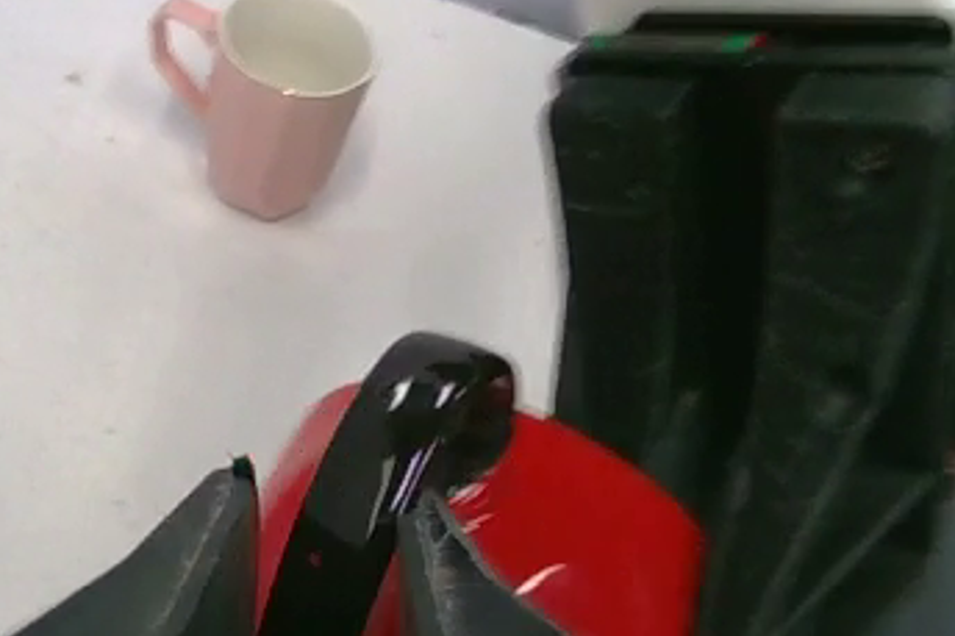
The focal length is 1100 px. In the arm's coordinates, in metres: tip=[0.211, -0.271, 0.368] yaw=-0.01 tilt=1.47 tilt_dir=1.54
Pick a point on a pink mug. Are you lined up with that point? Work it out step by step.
Pink mug: at (276, 101)
Spot straight below the gripper: (324, 501)
Gap right in the image ~ 0.015 m (measured parallel to the ground, though from here the point appears left of the landing spot)
Gap up in the image ~ 0.338 m
Image right, in the arm's axes = (cos(yaw), sin(yaw)) = (cos(-0.01), sin(-0.01)) = (1.000, -0.010)
Image up, in the arm's axes = (-sin(yaw), cos(yaw)) = (0.010, 1.000)
Move = gap right * image right + gap up * image up = 0.015 * (1.000, -0.010) + 0.338 * (0.010, 1.000) = (0.018, 0.338) m
Target = tip + move = (0.211, -0.271) + (0.018, 0.338) = (0.229, 0.067) m
Length of the move = sqrt(0.018**2 + 0.338**2) = 0.338 m
Lined up (within 0.02 m)? 0.338 >= 0.02, so no
